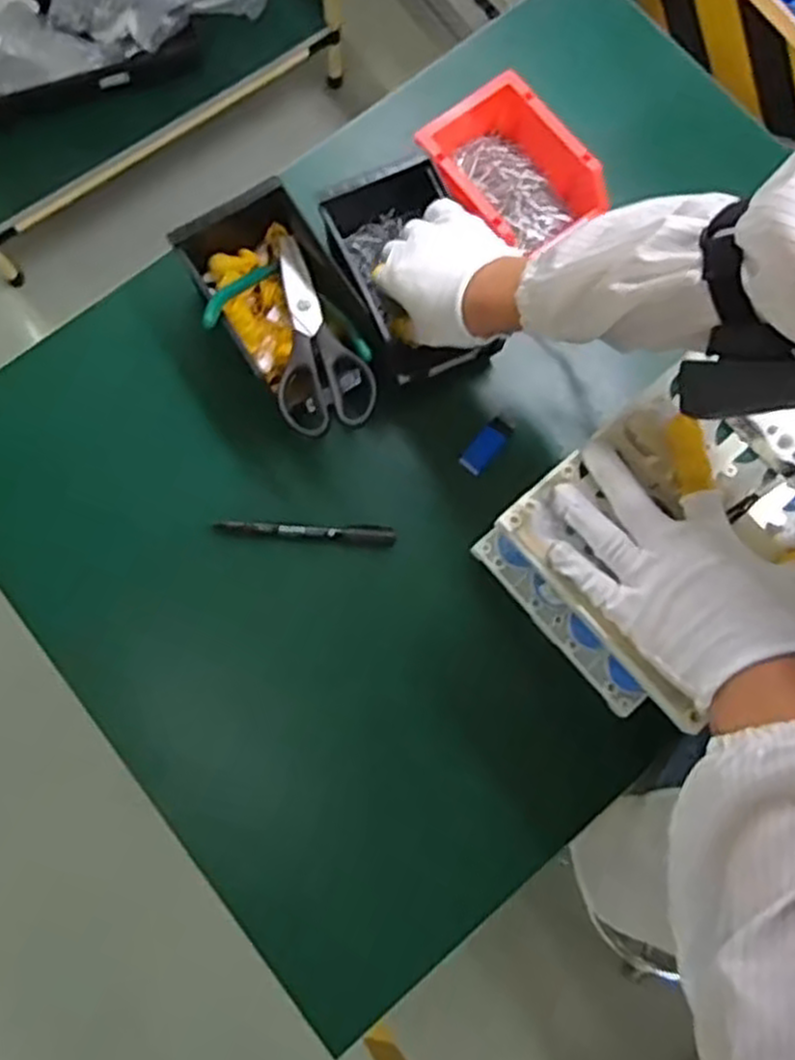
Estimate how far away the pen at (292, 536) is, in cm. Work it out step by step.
Edges: (212, 531), (396, 538)
True size parallel to the image plane ≈ 15.0 cm
Size in the image = √((396 - 212)² + (538 - 531)²) = 184 px
Focal length ≈ 770 px
Distance = focal length · true size / size in the image = 770 · 15.0 / 184 = 62.8 cm
